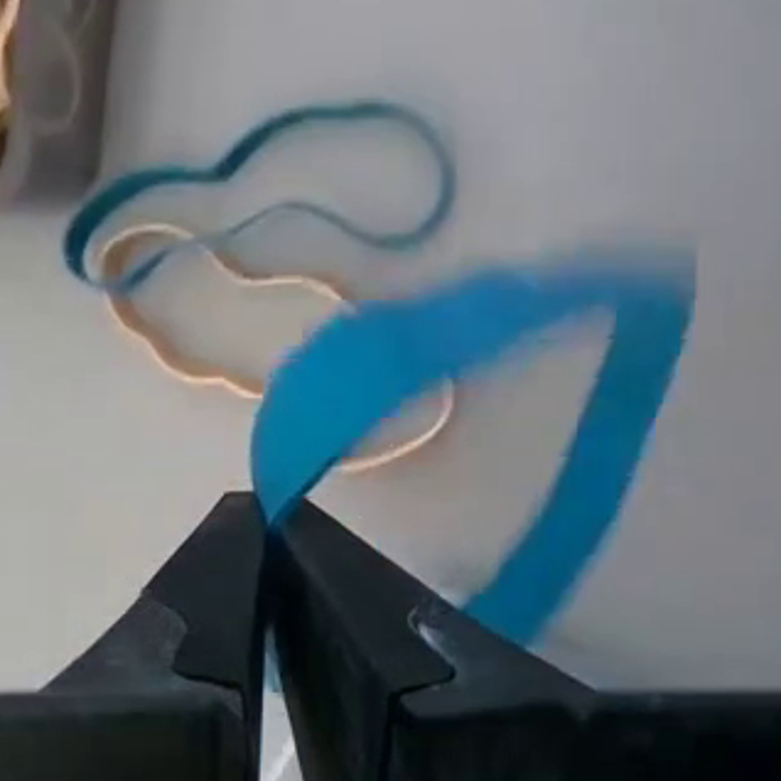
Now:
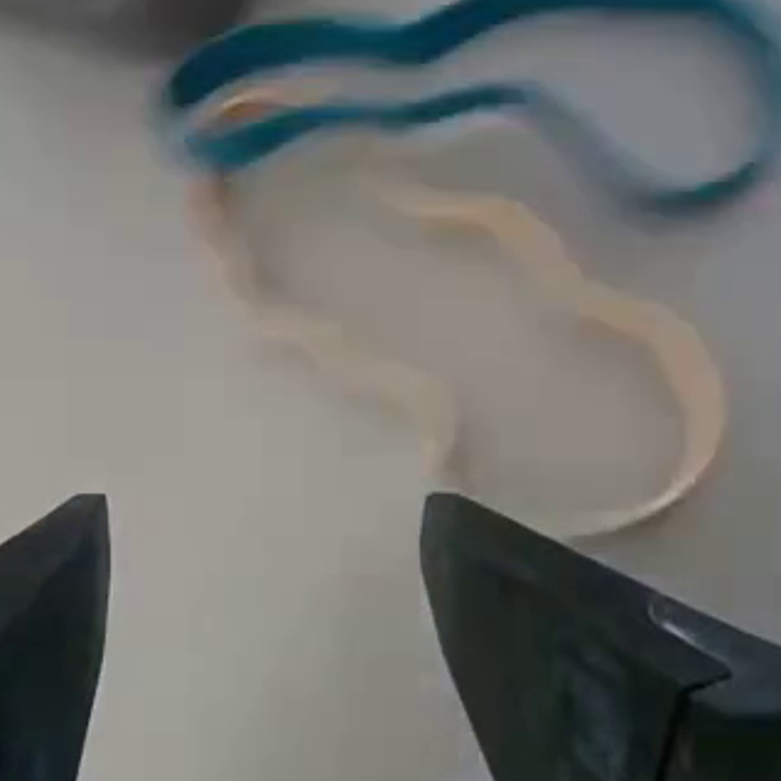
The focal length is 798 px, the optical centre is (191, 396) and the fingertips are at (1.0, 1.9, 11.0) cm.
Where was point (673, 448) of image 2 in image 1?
[426, 403]
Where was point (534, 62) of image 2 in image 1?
[291, 174]
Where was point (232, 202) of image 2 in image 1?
[134, 310]
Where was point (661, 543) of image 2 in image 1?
[430, 461]
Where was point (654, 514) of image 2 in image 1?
[422, 444]
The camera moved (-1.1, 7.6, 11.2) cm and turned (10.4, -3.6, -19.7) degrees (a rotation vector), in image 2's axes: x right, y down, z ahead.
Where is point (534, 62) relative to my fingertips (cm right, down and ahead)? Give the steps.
In image 1: (291, 174)
Lens distortion: small
With the camera's turn undone = (291, 174) rotated by (-10.4, 3.6, 19.7) degrees = (382, 374)
Shift in y = 374 − 62 = 312 px
Pixels from centre = 374 − 396 = -22 px
Depth = (focal length × move down − pixels from centre × move ahead) ÷ shift = (798 × 7.6 − (-22) × 11.2) ÷ 312 = (6064.8 − (-246.4)) ÷ 312 = 6311.2 ÷ 312 = 20.2 cm
Right of the camera = (x − centre x) × depth ÷ focal length = (534 − 191) × 20.2 ÷ 798 = 8.7 cm
Down from the camera = (y − centre y) × depth ÷ focal length = (62 − 396) × 20.2 ÷ 798 = -8.5 cm
Offset = (right, down, depth) − fingertips = (8.7, -8.5, 20.2) − (1.0, 1.9, 11.0) = (7.7, -10.4, 9.2) cm
Would closing now pinch that exact spot? no
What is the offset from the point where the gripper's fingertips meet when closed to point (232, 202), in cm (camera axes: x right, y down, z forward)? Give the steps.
In image 1: (134, 310)
Lens distortion: small
With the camera's turn undone = (134, 310) rotated by (-10.4, 3.6, 19.7) degrees = (191, 447)
Shift in y = 447 − 202 = 245 px
Pixels from centre = 447 − 396 = 51 px
Depth = (focal length × move down − pixels from centre × move ahead) ÷ shift = (798 × 7.6 − 51 × 11.2) ÷ 245 = (6064.8 − 571.2) ÷ 245 = 5493.6 ÷ 245 = 22.4 cm
Right of the camera = (x − centre x) × depth ÷ focal length = (232 − 191) × 22.4 ÷ 798 = 1.2 cm
Down from the camera = (y − centre y) × depth ÷ focal length = (202 − 396) × 22.4 ÷ 798 = -5.4 cm
Offset = (right, down, depth) − fingertips = (1.2, -5.4, 22.4) − (1.0, 1.9, 11.0) = (0.2, -7.3, 11.4) cm
Would closing now pinch that exact spot? no
